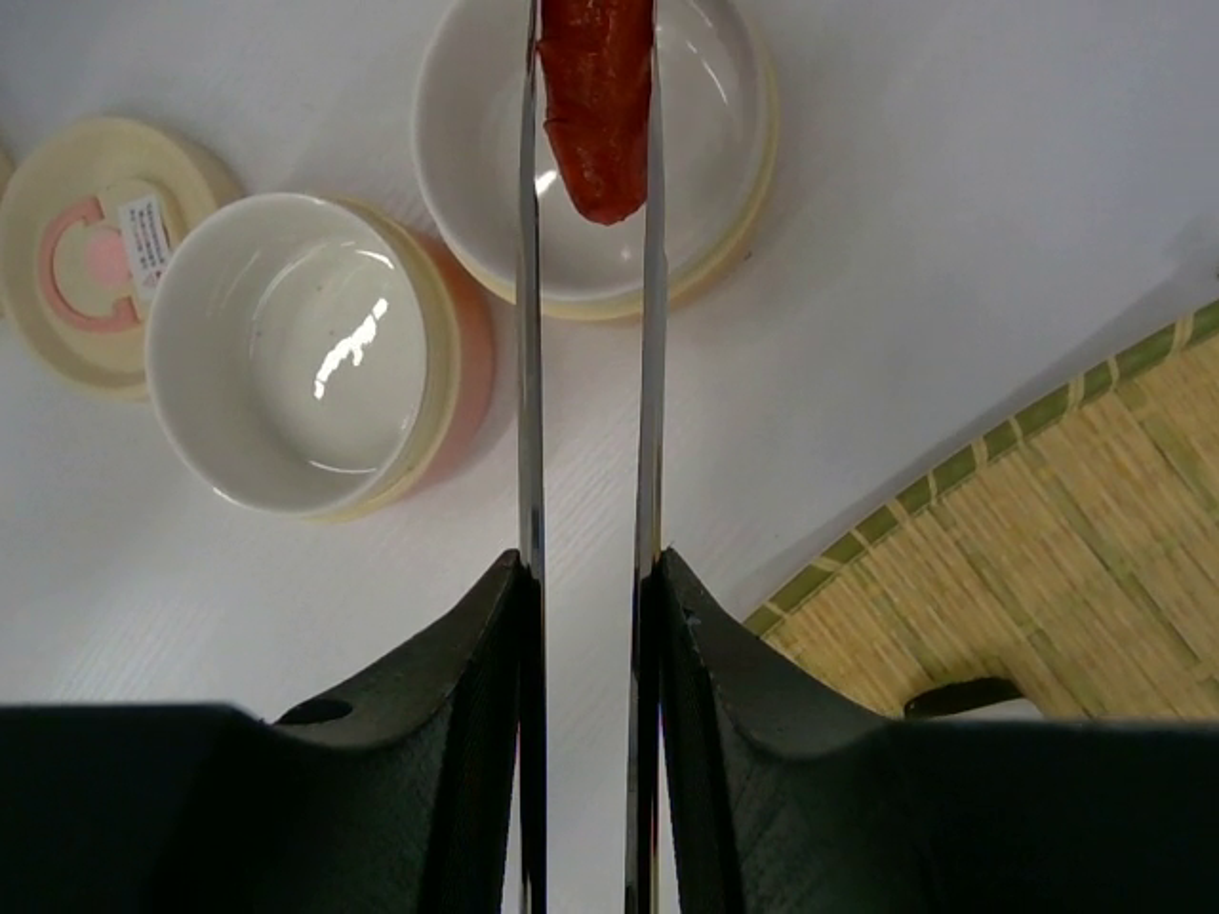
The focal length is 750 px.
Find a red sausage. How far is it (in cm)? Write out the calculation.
Location: (595, 46)
Edges: (547, 112), (646, 112)
Apparent span = 646 - 547 = 99 px
Actual span ≈ 2.5 cm
Depth = focal length * actual span / apparent span = 750 * 2.5 / 99 = 18.9 cm
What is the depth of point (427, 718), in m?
0.070
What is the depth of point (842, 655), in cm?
26.3
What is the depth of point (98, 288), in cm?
30.7
